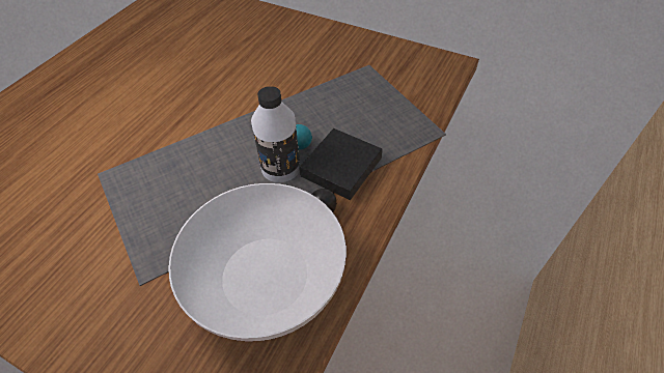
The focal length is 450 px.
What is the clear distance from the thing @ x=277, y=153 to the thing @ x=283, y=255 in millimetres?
54

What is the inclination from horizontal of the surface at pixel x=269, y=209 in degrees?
47

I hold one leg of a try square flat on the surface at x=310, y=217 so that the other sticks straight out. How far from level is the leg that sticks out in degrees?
37

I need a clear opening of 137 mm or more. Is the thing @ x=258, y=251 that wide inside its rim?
Yes.

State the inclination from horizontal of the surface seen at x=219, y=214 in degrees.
59

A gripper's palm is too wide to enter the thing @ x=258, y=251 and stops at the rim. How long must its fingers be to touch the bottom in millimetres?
59

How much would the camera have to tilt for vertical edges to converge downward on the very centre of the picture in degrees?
39

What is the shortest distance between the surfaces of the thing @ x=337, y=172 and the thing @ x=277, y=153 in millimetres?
6

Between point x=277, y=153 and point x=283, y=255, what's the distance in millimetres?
142

